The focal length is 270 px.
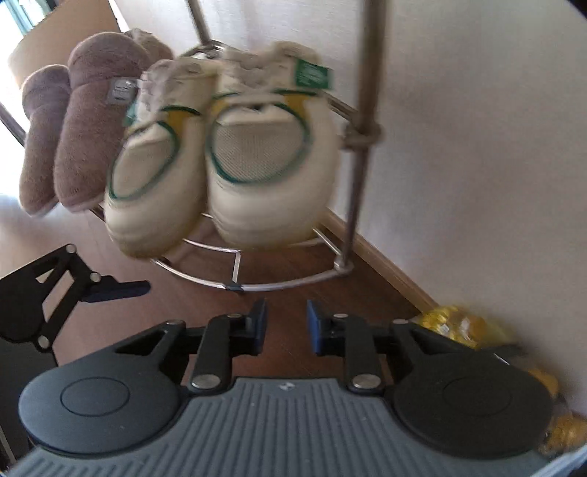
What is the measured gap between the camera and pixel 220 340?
76mm

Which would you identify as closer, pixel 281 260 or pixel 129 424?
pixel 129 424

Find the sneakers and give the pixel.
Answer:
(228, 173)

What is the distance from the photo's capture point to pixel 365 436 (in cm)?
4.1

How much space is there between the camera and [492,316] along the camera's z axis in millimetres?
377

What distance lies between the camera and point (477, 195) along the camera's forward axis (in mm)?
274

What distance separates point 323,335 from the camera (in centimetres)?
8.8

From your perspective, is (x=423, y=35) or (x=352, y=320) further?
(x=423, y=35)

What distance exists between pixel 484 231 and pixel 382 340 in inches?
12.62

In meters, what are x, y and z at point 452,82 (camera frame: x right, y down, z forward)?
(0.161, -0.159, 0.203)

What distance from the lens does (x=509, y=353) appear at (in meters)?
0.326

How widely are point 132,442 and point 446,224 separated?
42.0 centimetres

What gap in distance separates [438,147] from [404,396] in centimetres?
31.0

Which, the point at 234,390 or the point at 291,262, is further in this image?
the point at 291,262

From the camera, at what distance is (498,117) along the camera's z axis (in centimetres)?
18.6

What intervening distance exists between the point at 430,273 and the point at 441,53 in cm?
40.3

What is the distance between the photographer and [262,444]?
0.131 feet

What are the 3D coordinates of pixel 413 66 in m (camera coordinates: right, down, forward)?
(0.129, -0.187, 0.226)
